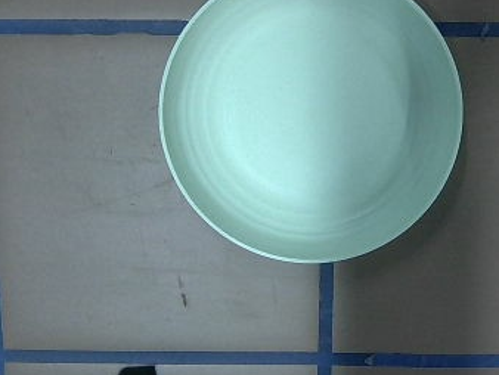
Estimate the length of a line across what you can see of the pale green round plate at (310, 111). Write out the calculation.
Actual span ≈ 19.9 cm
Edges: (160, 112), (462, 112)
Apparent span = 462 - 160 = 302 px
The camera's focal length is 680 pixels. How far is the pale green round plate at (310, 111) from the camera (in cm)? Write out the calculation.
Depth = focal length · actual span / apparent span = 680 · 19.9 / 302 = 44.8 cm
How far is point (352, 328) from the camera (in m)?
0.50
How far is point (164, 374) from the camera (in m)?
0.51
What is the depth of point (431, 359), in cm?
50.5
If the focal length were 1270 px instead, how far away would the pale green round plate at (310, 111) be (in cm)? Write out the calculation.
Depth = focal length · actual span / apparent span = 1270 · 19.9 / 302 = 83.7 cm
